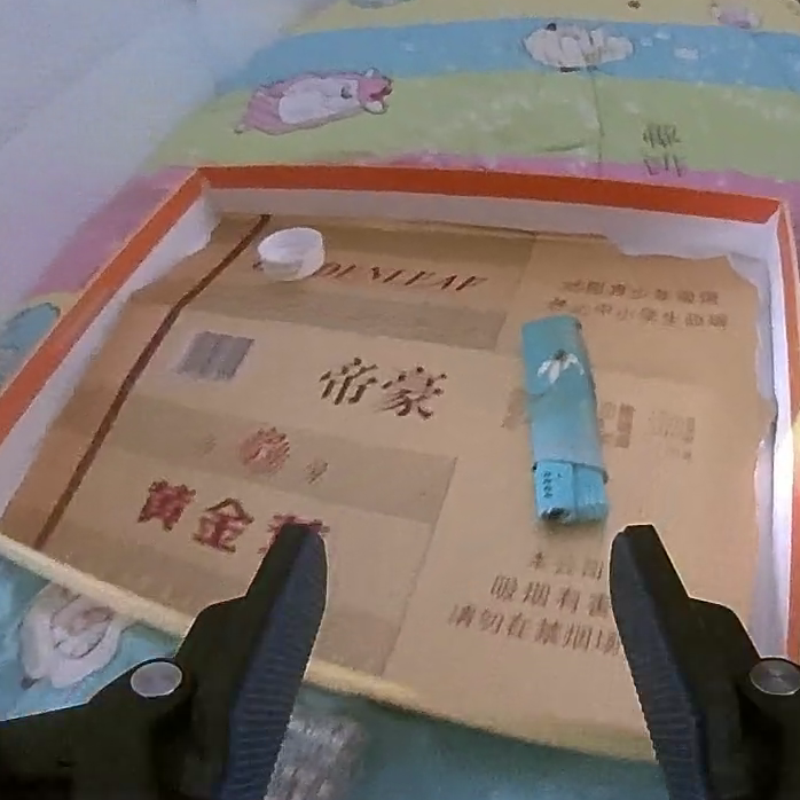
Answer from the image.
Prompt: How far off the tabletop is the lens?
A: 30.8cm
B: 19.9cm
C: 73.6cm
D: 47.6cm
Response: B

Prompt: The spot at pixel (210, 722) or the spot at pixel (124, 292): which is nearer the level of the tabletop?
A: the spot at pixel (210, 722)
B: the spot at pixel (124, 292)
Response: B

